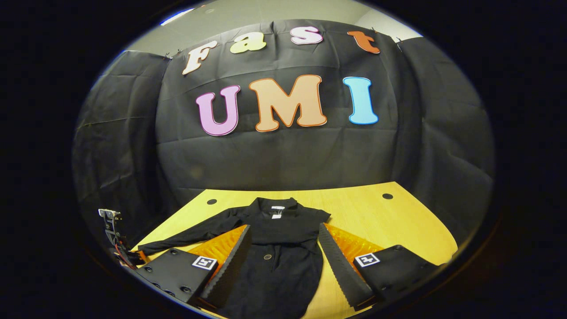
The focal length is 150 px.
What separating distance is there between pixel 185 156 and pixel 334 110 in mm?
876

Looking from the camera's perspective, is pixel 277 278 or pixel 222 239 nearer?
pixel 222 239

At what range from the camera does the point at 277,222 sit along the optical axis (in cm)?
44.2

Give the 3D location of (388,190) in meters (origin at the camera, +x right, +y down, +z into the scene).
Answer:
(0.527, 0.093, 0.564)

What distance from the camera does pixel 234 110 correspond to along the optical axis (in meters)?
0.658

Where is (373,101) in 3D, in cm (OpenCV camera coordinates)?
(47.4, -41.6, 55.1)

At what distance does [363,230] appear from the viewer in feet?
1.155

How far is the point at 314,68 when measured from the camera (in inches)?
21.04

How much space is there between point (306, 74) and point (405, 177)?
34.30 inches

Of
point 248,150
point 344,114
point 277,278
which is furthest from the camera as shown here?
point 248,150

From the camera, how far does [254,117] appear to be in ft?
2.174

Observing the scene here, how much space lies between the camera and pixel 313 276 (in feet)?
0.746

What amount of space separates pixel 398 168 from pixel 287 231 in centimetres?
75.3

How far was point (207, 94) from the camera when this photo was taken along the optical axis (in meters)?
0.632

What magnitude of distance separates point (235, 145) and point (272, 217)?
46.2 cm

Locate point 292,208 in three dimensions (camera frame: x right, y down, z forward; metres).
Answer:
(0.044, 0.141, 0.506)

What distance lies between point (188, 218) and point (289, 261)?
43.2 centimetres

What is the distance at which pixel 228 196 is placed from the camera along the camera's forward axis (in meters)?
0.689

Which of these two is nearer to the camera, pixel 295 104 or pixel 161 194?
pixel 295 104

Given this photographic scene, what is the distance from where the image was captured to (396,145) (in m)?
0.604

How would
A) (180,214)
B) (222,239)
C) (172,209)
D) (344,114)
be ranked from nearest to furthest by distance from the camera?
(222,239) < (180,214) < (344,114) < (172,209)

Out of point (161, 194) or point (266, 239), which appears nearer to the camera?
point (266, 239)

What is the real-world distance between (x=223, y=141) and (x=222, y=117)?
0.153 metres
